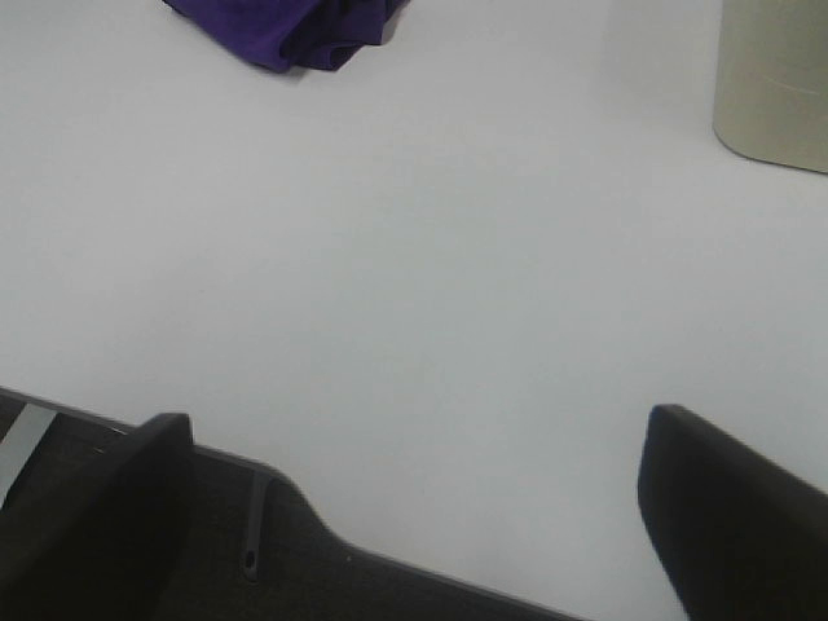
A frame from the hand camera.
1. Determine, in the wrist camera frame, whether the TCP must shift up or down to point straight at the beige bin near column 774, row 78. Return JSON.
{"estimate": "up"}
2. Must the end effector translate rightward to align with the beige bin near column 774, row 78? Return JSON.
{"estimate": true}
3. Is the beige bin near column 774, row 78 beyond where the jaws end up after a 10cm advance along their pointing direction? Return JSON.
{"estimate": true}
